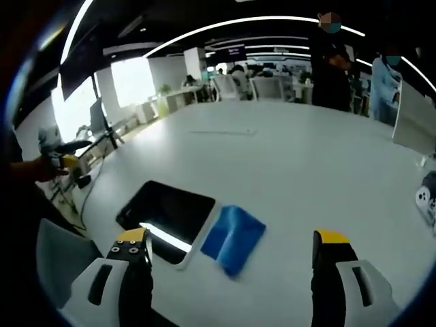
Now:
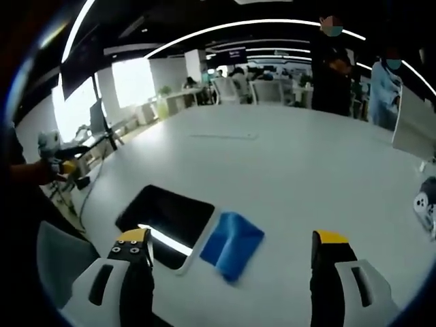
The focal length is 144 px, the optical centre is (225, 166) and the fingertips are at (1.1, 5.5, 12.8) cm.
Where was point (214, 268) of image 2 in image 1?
[215, 261]
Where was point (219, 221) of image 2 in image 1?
[219, 214]
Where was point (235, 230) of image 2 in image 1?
[236, 223]
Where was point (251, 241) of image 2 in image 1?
[253, 234]
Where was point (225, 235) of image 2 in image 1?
[226, 228]
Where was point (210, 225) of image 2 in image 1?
[211, 219]
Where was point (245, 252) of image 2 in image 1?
[246, 245]
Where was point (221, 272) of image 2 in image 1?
[222, 265]
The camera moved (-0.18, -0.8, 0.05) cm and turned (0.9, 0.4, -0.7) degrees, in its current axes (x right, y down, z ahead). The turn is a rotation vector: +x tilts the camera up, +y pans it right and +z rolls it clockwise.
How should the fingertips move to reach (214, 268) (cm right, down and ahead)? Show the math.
Same point in image 1: (215, 261)
Lens distortion: too large to triangulate
Estimated depth ≈ 18.8 cm
Right of the camera ≈ -1.7 cm
Down from the camera ≈ 16.1 cm
Offset = (right, down, depth) - fingertips = (-1.7, 16.1, 18.8) - (1.1, 5.5, 12.8) = (-2.8, 10.6, 6.0) cm
Between the fingers? no
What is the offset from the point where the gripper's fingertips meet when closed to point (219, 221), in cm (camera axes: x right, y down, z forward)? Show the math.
Same point in image 1: (219, 214)
Lens distortion: small
With the camera's turn undone = (219, 214) rotated by (-0.9, -0.4, 0.7) degrees = (217, 216)
Shift in y = 216 - 221 = -5 px, too small to triangulate
Estimated depth ≈ 26.4 cm
Right of the camera ≈ -1.3 cm
Down from the camera ≈ 10.4 cm
Offset = (right, down, depth) - fingertips = (-1.3, 10.4, 26.4) - (1.1, 5.5, 12.8) = (-2.4, 4.9, 13.6) cm
Between the fingers? no
